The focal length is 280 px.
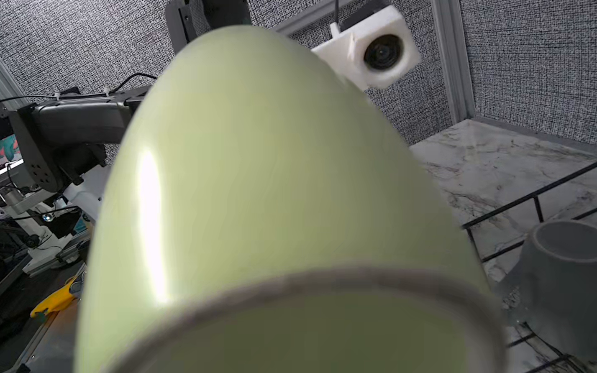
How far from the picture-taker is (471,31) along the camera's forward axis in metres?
0.732

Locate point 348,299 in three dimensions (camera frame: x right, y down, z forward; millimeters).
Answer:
(7, 15, 44)

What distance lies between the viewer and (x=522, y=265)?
1.094 ft

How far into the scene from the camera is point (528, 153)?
65.2 centimetres

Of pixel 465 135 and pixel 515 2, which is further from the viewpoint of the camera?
pixel 465 135

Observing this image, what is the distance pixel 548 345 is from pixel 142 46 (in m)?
0.860

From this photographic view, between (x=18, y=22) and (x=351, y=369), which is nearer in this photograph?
(x=351, y=369)

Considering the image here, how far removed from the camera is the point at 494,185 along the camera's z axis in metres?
0.611

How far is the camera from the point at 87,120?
0.974 ft

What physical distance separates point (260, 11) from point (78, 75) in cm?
48.4

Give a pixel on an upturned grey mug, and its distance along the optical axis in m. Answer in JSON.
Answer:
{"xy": [579, 292], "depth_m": 0.302}

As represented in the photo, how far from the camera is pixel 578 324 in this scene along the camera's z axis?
0.314 m

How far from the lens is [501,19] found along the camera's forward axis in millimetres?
653

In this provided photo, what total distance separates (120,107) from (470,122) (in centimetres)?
85.3

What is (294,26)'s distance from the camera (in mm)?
682

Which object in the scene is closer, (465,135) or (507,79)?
(507,79)

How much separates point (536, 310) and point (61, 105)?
0.576 metres

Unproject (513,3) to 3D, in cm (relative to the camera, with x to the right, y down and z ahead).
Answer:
(42.5, -34.6, 61.4)
